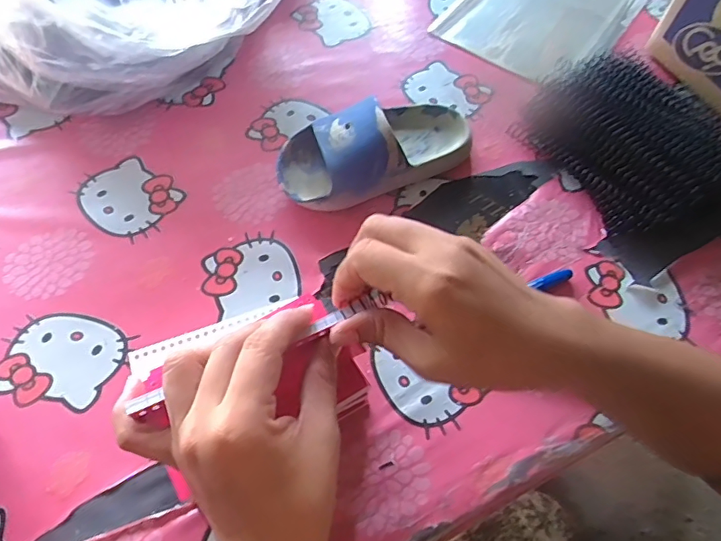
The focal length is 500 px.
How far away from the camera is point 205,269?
40.6 cm

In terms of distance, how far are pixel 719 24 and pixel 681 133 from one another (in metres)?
0.162

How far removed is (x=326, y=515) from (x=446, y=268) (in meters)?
0.124

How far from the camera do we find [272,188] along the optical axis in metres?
0.444

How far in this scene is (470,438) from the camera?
346mm

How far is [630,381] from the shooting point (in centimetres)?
25.8

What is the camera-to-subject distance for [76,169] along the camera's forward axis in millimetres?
451

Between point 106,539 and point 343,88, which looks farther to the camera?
point 343,88

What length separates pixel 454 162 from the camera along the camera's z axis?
17.84 inches

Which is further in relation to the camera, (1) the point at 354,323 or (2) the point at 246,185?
(2) the point at 246,185

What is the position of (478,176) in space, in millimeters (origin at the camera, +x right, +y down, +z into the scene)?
(108, -87, 458)

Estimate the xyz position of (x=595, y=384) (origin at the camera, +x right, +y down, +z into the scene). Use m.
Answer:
(0.120, 0.058, 0.254)

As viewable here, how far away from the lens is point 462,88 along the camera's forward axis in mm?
509

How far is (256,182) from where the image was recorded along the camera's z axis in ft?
1.474

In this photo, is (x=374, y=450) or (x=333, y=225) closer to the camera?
(x=374, y=450)

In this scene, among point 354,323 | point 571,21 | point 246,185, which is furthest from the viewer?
point 571,21

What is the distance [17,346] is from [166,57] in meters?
0.254

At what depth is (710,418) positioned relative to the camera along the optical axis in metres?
0.273

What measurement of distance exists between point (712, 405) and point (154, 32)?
18.16 inches

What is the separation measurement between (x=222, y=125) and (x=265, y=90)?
0.196 feet

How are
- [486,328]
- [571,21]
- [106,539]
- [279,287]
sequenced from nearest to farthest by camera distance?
[486,328]
[106,539]
[279,287]
[571,21]

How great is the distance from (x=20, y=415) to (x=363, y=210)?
29.4 cm

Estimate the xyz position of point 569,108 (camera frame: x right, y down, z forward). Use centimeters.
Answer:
(18.6, -14.4, 44.0)
